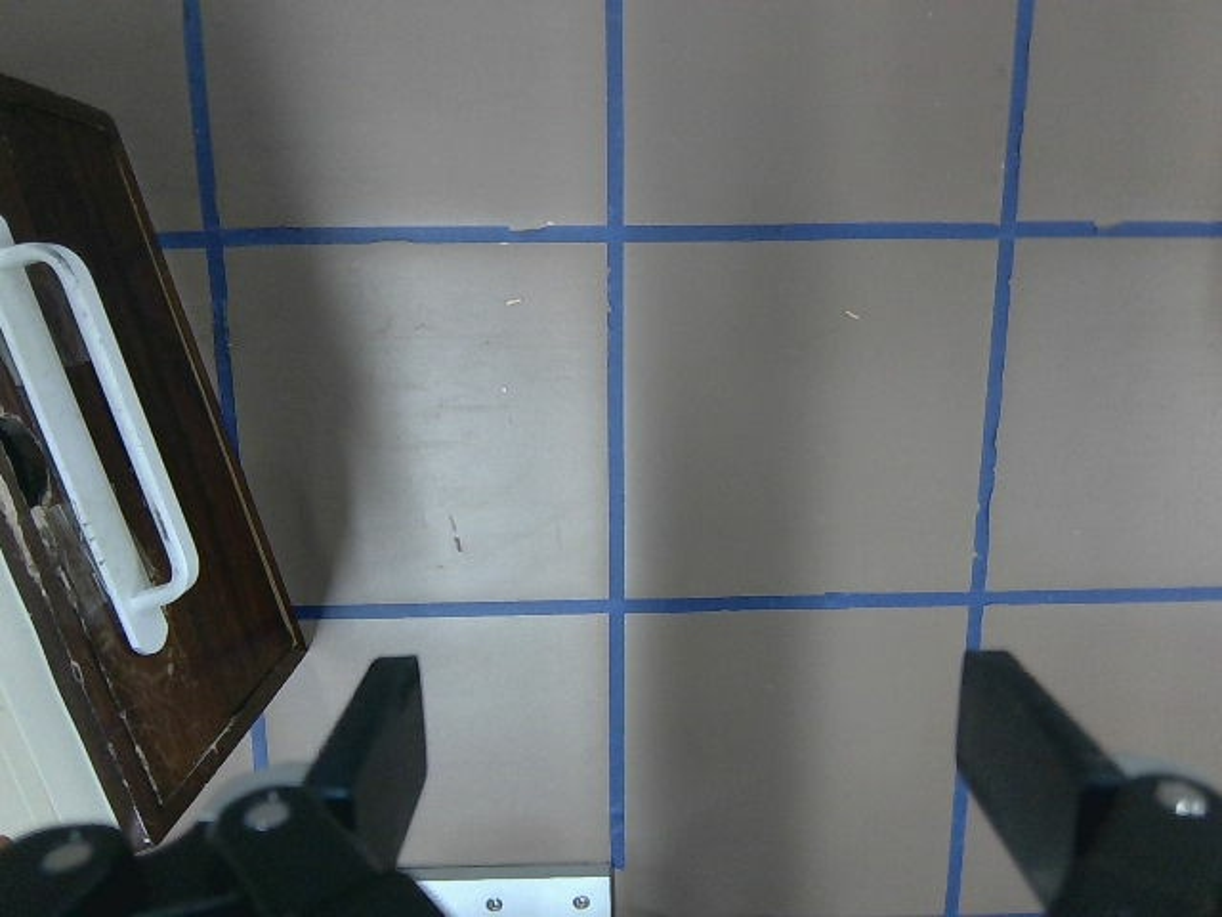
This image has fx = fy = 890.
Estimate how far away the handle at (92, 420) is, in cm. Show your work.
Real size ~ 16.2 cm
Edges: (22, 245), (166, 605)
Size in the image = sqrt((166 - 22)**2 + (605 - 245)**2) = 388 px
Depth = focal length * real size / size in the image = 890 * 16.2 / 388 = 37.2 cm
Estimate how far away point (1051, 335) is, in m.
0.549
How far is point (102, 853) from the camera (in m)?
0.092
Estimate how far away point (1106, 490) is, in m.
0.571
